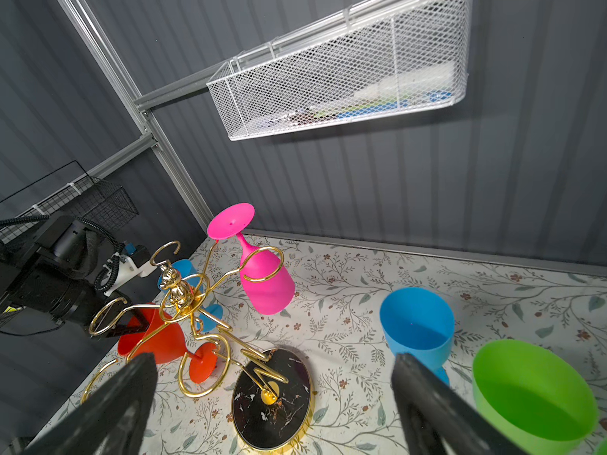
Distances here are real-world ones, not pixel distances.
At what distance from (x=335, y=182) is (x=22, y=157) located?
2.443ft

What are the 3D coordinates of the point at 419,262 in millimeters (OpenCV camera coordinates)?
(250, 72, 597)

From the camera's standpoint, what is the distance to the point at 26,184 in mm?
531

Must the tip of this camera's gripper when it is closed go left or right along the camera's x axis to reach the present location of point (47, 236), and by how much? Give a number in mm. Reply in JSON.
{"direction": "left", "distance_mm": 333}

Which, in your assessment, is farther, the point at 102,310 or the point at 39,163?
the point at 39,163

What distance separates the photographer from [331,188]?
65.2 centimetres

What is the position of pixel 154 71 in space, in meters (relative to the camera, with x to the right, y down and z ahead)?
(-0.398, -0.393, 0.632)

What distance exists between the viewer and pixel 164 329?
0.433m

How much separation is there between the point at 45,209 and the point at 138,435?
0.756 meters

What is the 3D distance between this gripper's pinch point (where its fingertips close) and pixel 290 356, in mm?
446

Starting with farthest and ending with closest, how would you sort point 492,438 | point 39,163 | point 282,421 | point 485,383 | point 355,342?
point 39,163 → point 355,342 → point 282,421 → point 485,383 → point 492,438

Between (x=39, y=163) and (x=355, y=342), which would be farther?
(x=39, y=163)

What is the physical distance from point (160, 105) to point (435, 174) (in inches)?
29.28

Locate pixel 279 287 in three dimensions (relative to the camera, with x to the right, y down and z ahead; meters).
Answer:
(-0.043, 0.091, 0.418)

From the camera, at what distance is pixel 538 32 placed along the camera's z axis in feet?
1.148

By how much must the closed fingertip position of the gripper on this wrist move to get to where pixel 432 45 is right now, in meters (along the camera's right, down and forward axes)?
(0.152, -0.236, 0.200)

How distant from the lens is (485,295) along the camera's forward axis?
1.667 ft

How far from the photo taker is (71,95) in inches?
23.34

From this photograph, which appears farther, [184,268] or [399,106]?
[184,268]

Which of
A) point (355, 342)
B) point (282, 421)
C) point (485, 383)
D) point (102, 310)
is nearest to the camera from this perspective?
point (485, 383)

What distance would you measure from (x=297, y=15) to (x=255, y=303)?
0.466 m

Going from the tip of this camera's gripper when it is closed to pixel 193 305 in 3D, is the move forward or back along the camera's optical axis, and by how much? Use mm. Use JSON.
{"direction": "forward", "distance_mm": 200}

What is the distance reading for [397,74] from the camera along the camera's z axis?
315 millimetres

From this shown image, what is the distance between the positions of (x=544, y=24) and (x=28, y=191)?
979mm

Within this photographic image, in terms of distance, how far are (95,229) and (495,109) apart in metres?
0.630

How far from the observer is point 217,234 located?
0.352 metres

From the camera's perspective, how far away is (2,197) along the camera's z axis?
1.632ft
